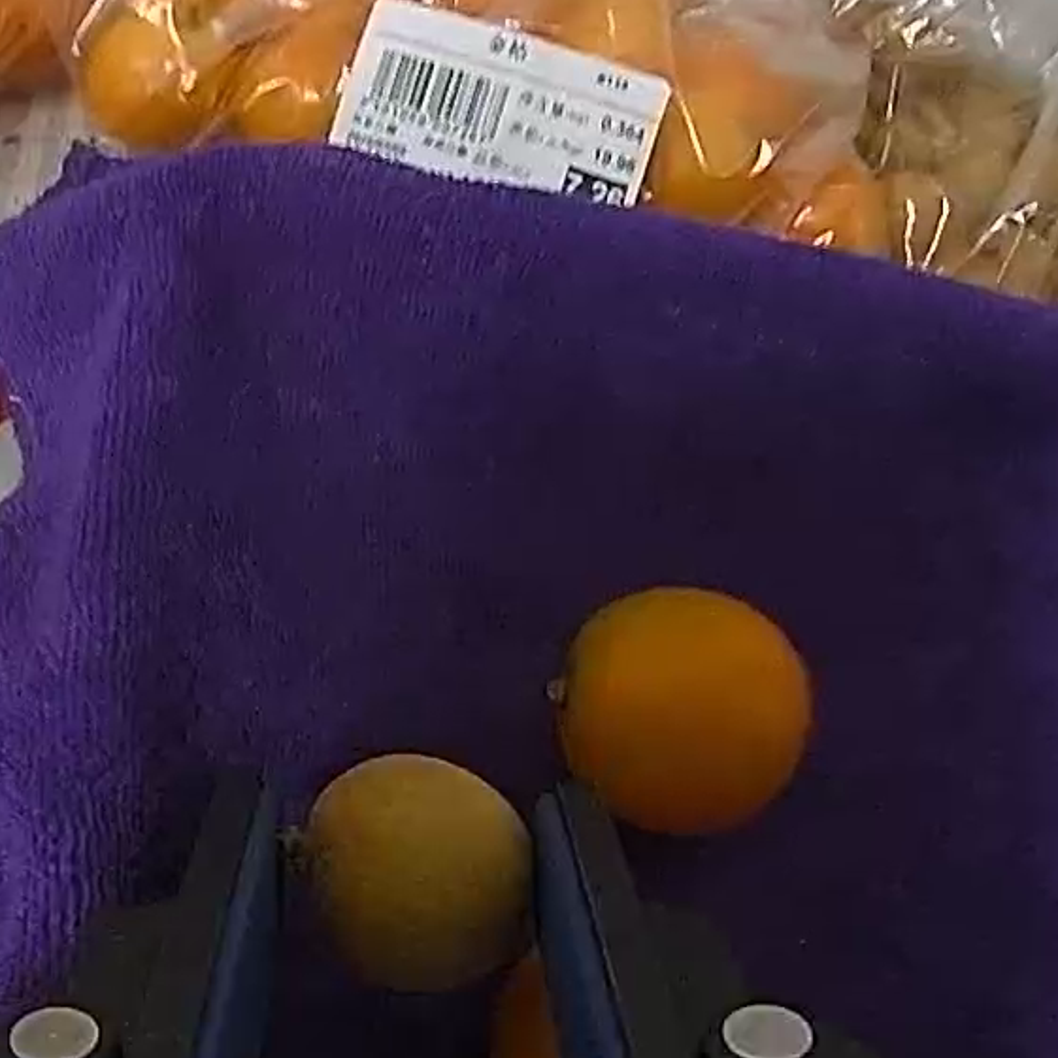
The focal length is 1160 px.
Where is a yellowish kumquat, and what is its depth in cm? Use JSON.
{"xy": [417, 874], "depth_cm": 11.3}
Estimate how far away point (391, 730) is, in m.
0.154
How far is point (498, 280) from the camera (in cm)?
17.2
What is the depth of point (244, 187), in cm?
16.2
